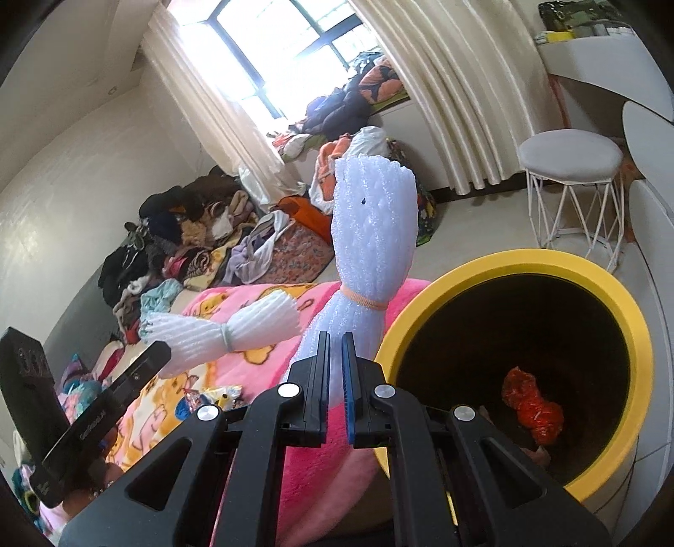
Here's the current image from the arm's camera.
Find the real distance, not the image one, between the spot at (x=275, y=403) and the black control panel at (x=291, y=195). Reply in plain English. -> I can't tell, because I don't see any black control panel.
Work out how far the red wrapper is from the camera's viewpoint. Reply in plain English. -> The distance between the lens and the red wrapper is 10.4 in.
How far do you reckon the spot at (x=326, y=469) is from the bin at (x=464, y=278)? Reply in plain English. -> Taking depth into account, the spot at (x=326, y=469) and the bin at (x=464, y=278) are 10.0 in apart.
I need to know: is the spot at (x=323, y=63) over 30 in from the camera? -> Yes.
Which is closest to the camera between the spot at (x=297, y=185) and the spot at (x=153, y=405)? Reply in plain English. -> Between the spot at (x=297, y=185) and the spot at (x=153, y=405), the one more in the foreground is the spot at (x=153, y=405).
